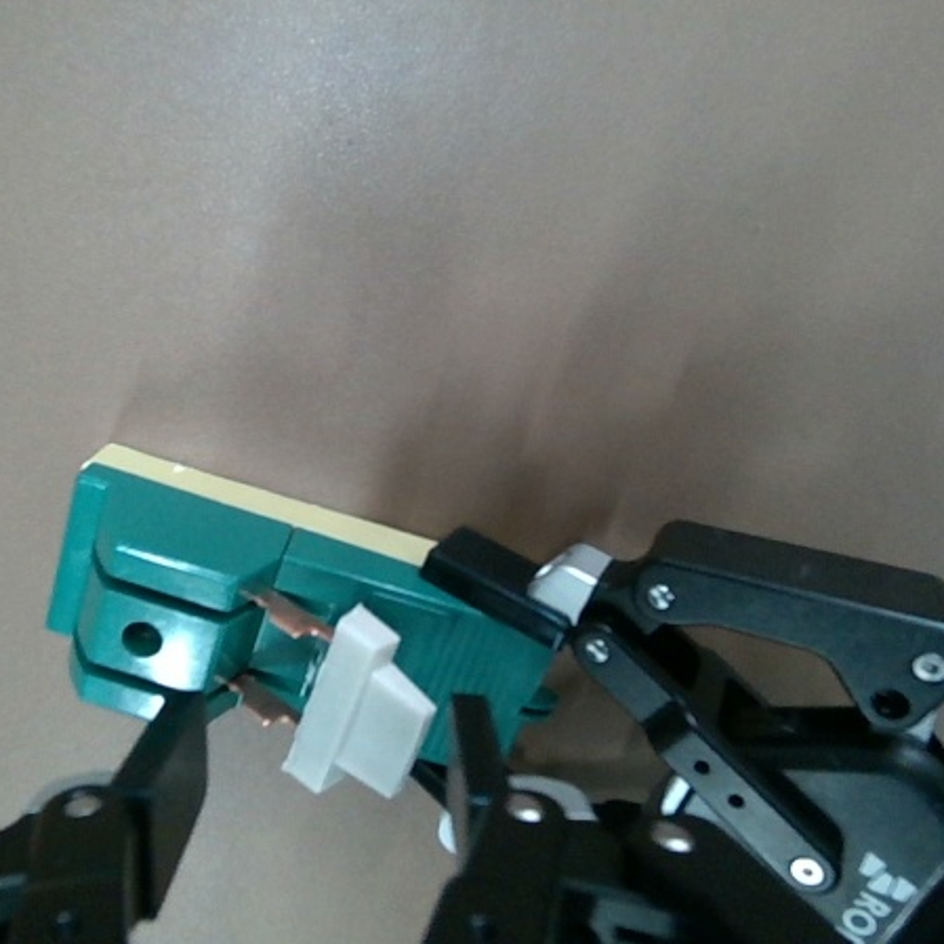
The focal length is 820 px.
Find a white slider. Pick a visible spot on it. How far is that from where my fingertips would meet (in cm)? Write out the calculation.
Where the fingertips would meet: at (332, 738), depth ≈ 16.4 cm
White slider: at (356, 705), depth ≈ 16.6 cm
Ahead = object depth - fingertip depth = 16.6 - 16.4 = 0.2 cm
Right of the fingertips ≈ 0.5 cm
Down from the fingertips ≈ -0.6 cm
Total distance = √(ahead² + right² + down²) = √(0.2² + 0.5² + (-0.6)²) = 0.8 cm
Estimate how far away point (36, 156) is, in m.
0.192
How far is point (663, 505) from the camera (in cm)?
20.7
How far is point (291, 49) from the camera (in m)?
0.183
